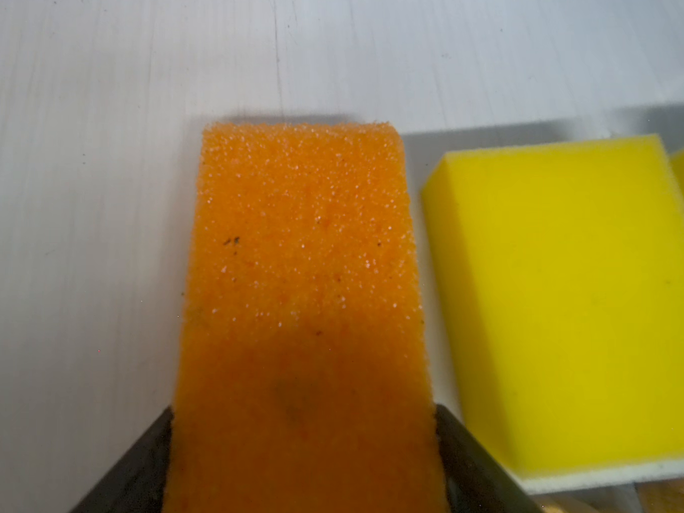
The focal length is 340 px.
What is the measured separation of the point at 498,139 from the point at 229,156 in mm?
108

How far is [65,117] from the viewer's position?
122 mm

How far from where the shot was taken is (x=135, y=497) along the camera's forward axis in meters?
0.066

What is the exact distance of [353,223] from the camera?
0.334ft

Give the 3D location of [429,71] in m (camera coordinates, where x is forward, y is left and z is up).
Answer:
(0.147, -0.037, 0.076)

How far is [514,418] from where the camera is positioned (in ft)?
0.311

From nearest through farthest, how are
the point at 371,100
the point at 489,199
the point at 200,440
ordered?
the point at 200,440, the point at 489,199, the point at 371,100

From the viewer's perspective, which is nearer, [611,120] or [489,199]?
[489,199]

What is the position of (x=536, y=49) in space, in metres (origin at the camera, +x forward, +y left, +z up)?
(0.157, -0.087, 0.088)

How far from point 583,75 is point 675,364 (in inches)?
4.54

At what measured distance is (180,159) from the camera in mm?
124

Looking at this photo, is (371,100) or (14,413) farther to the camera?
(371,100)

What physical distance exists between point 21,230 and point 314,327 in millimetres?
114

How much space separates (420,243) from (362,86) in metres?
0.068

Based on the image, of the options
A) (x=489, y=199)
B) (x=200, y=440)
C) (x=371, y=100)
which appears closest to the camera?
(x=200, y=440)

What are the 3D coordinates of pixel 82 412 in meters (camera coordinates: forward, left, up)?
(0.102, 0.083, -0.046)

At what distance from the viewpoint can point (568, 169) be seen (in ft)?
0.369

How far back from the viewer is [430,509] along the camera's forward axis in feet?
0.274

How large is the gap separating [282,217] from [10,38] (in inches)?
5.90

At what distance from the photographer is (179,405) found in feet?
0.268

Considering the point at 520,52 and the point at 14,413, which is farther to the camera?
the point at 520,52

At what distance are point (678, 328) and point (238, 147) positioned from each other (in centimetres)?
13.6

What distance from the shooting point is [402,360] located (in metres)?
0.092
